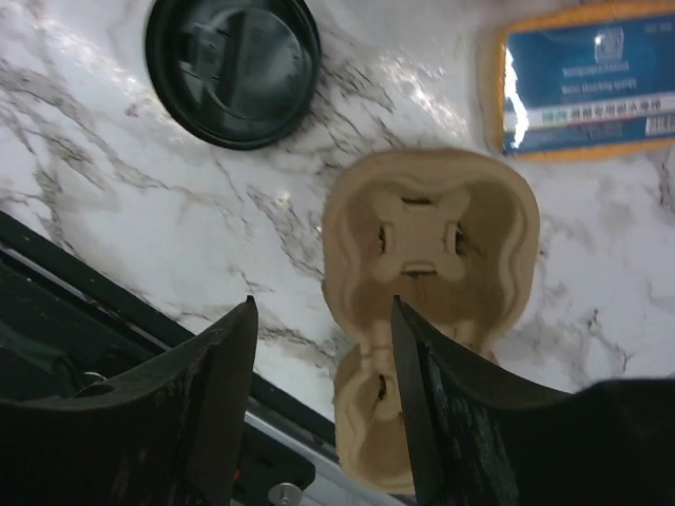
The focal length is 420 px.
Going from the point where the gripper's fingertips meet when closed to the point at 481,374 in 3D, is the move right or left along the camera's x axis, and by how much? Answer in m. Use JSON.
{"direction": "right", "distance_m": 0.034}

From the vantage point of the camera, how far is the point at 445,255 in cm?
25.0

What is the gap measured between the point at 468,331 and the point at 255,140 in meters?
0.161

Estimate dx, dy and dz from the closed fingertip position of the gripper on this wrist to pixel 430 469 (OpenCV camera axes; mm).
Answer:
(25, 25, -64)

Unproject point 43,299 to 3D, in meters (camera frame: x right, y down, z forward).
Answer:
(-0.212, 0.032, 0.293)

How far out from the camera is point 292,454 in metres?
0.345

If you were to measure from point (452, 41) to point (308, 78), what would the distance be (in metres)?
0.083

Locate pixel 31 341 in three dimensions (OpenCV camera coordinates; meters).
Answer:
(-0.229, 0.064, 0.303)

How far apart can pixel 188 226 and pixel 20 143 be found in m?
0.110

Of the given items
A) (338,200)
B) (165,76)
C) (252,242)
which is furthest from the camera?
(252,242)

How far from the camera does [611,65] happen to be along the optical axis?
0.205 meters

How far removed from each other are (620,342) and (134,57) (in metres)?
0.379

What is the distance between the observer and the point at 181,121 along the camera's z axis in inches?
9.02

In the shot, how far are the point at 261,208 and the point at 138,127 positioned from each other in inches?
3.41

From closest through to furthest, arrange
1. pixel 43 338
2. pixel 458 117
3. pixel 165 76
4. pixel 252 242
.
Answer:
1. pixel 165 76
2. pixel 458 117
3. pixel 252 242
4. pixel 43 338

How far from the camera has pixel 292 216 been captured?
0.881ft

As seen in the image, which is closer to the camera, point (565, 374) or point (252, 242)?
point (252, 242)

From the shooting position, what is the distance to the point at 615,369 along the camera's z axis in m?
0.317

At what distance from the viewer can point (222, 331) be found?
4.34 inches

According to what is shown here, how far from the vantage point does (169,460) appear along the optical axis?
7.0 centimetres

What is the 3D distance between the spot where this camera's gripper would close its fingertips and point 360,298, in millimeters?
81

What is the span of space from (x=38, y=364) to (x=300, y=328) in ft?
0.661

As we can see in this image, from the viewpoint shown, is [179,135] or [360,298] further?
[179,135]

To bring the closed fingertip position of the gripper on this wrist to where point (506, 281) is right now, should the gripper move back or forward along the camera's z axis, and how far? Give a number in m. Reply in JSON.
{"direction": "forward", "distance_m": 0.061}

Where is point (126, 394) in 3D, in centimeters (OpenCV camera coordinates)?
(-3.6, 2.3, 6.9)

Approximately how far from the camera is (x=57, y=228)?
271 millimetres

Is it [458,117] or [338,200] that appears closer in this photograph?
[338,200]
